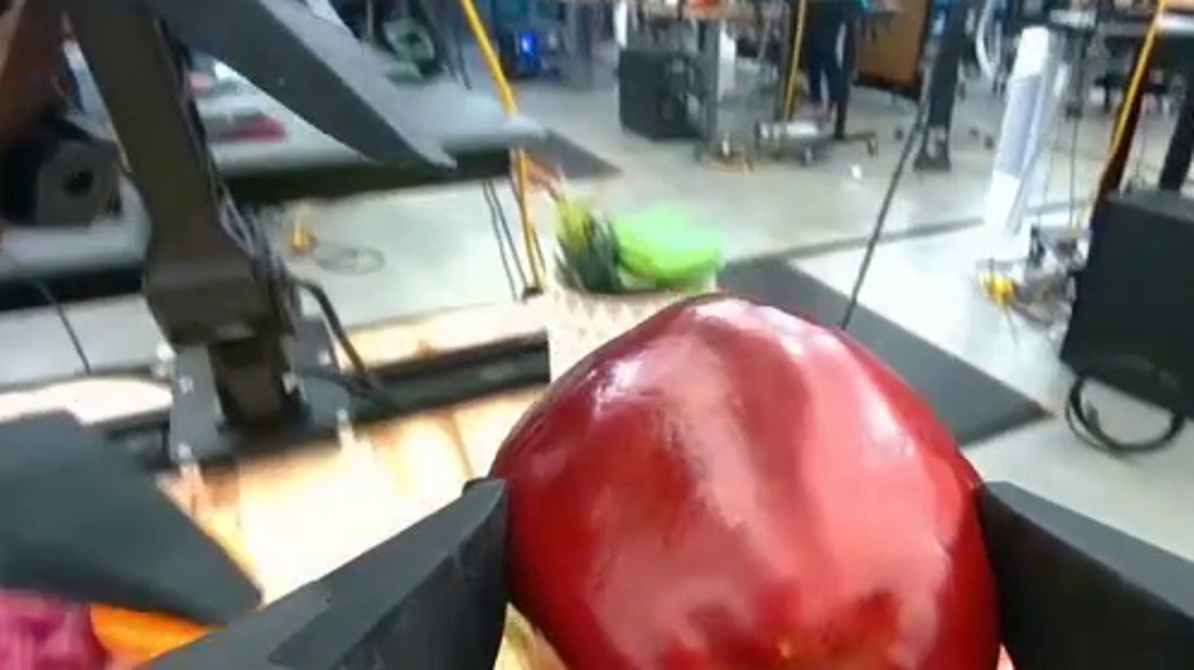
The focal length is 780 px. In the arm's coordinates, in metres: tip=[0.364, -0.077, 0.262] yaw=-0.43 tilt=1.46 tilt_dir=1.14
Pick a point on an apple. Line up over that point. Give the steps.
Apple: at (735, 539)
Where the gripper would land: (754, 510)
Gap right in the image ~ -0.004 m
Gap up in the image ~ -0.018 m
Image right, in the arm's axes = (cos(yaw), sin(yaw)) = (cos(-0.43), sin(-0.43)) = (0.909, -0.417)
Image up, in the arm's axes = (-sin(yaw), cos(yaw)) = (0.417, 0.909)
Move = gap right * image right + gap up * image up = -0.004 * (0.909, -0.417) + (-0.018) * (0.417, 0.909) = (-0.011, -0.015) m
Goal = tip + move = (0.364, -0.077) + (-0.011, -0.015) = (0.353, -0.092) m
Distance to move = sqrt((-0.011)**2 + (-0.015)**2) = 0.019 m
Lined up already (within 0.02 m)? 0.019 < 0.02, so yes
